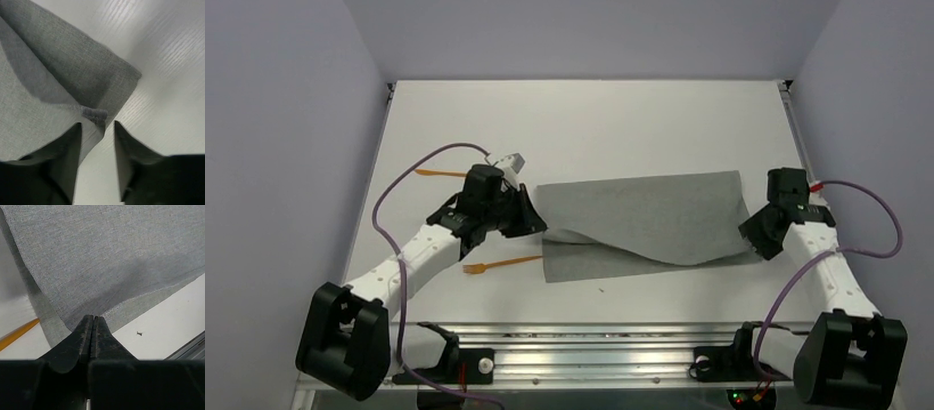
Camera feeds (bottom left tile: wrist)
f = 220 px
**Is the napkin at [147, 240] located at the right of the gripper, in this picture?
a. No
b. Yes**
b.

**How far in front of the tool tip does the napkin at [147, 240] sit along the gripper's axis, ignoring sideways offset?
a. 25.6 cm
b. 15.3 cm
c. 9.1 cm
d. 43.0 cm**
b.

